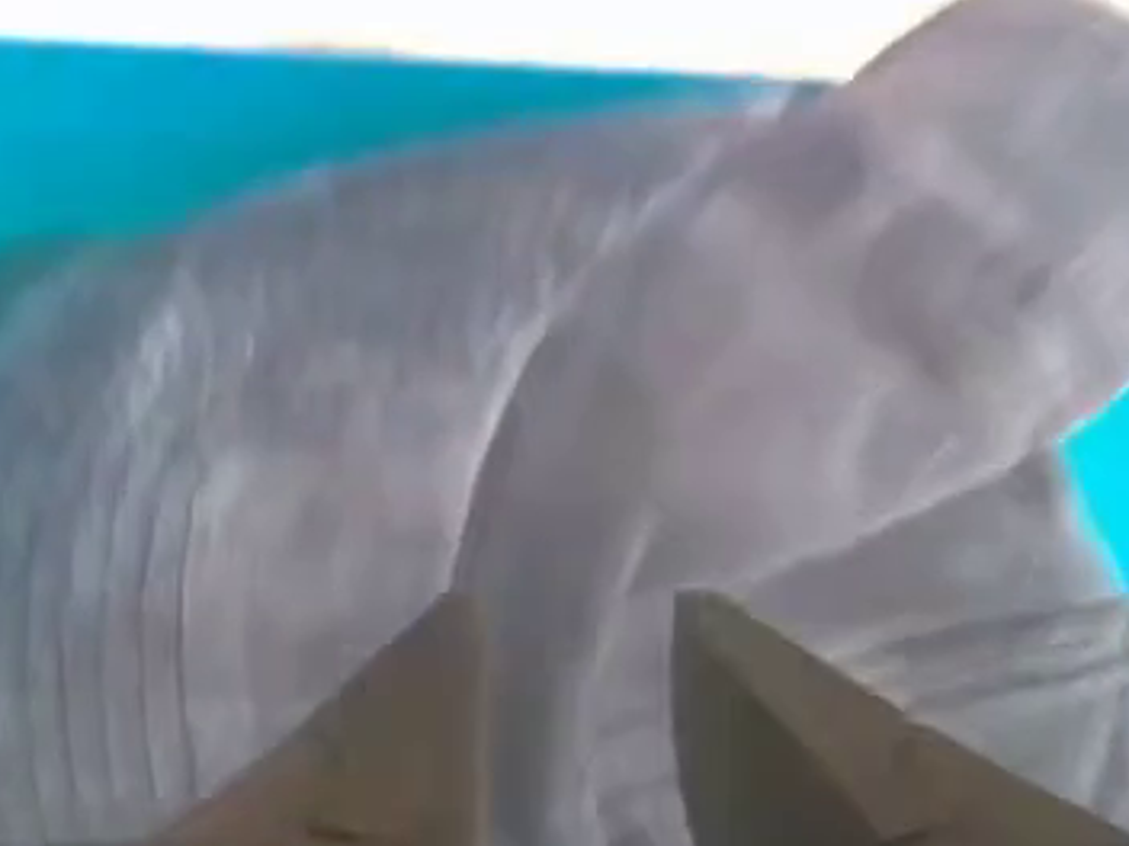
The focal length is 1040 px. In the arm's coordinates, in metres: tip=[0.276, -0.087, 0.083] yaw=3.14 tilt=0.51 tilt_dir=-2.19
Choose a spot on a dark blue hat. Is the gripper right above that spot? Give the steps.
Dark blue hat: pixel (527, 517)
Going straight down, the gripper lands at: (515, 612)
Offset right in the picture ~ 0.002 m
Offset up in the picture ~ 0.012 m
Picture right, in the arm's axes = (cos(yaw), sin(yaw)) = (cos(3.14), sin(3.14)) = (-1.000, 0.002)
Picture up, in the arm's axes = (-sin(yaw), cos(yaw)) = (-0.002, -1.000)
Move = offset right * picture right + offset up * picture up = 0.002 * (-1.000, 0.002) + 0.012 * (-0.002, -1.000) = (-0.002, -0.012) m
New position = tip + move = (0.276, -0.087) + (-0.002, -0.012) = (0.274, -0.099) m
Length of the move = sqrt((-0.002)**2 + (-0.012)**2) = 0.012 m
Lined up (within 0.02 m)? 0.012 < 0.02, so yes
